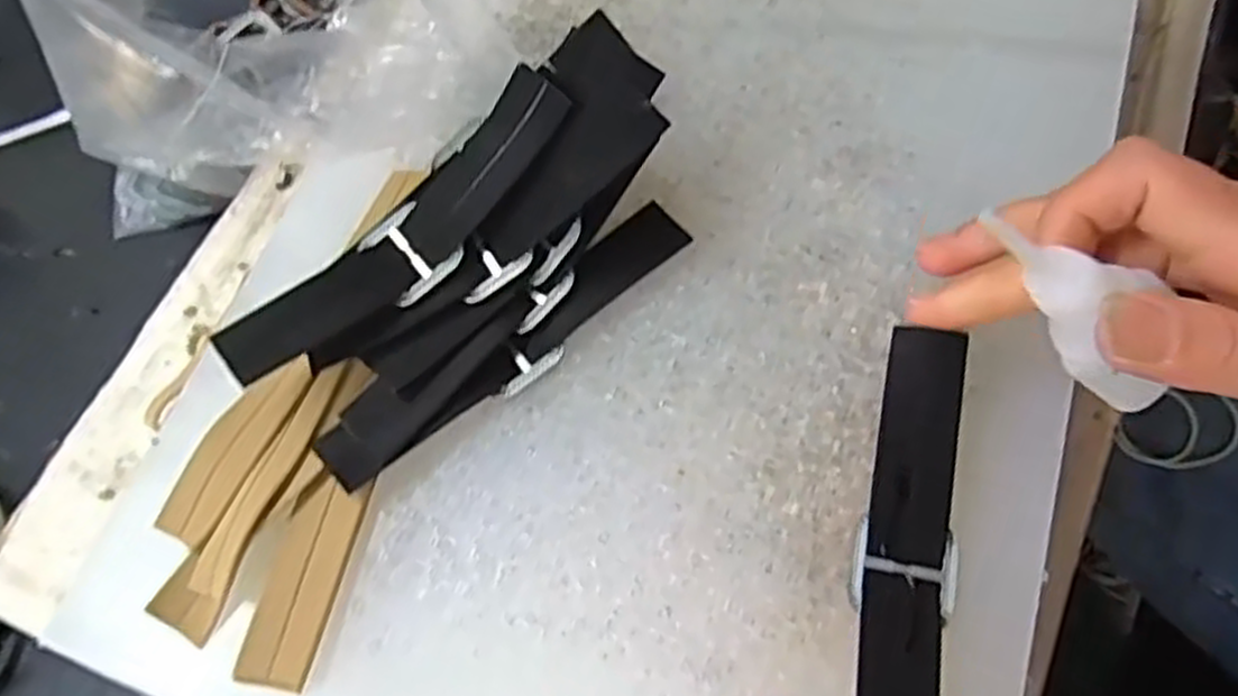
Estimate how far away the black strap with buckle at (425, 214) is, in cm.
26.5
